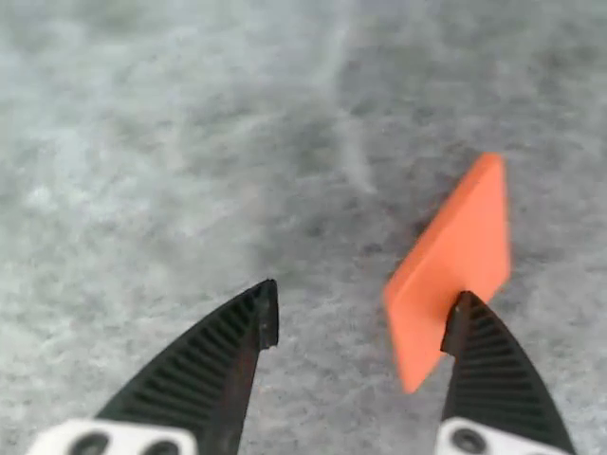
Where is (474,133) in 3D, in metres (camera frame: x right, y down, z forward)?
(0.042, -0.025, 0.112)

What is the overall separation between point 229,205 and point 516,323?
93 millimetres

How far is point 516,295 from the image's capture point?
0.418ft

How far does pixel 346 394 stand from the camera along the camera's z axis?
140 mm

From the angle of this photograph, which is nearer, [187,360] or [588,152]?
[187,360]

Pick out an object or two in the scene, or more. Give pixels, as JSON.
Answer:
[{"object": "orange parallelogram", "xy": [455, 257]}]

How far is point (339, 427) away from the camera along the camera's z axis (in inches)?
5.69

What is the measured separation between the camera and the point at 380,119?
0.365ft

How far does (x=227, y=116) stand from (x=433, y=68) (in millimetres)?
54

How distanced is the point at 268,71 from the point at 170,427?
3.25 inches

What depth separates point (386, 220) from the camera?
120mm

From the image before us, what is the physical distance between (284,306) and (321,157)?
4.7 cm

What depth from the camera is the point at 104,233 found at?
0.124m

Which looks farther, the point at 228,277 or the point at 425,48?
the point at 228,277

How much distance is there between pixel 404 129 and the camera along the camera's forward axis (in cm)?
11.2

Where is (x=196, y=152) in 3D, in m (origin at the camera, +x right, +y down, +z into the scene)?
(-0.031, -0.020, 0.115)

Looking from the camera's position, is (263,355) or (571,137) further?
(263,355)

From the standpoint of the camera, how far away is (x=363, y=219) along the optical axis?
120 mm
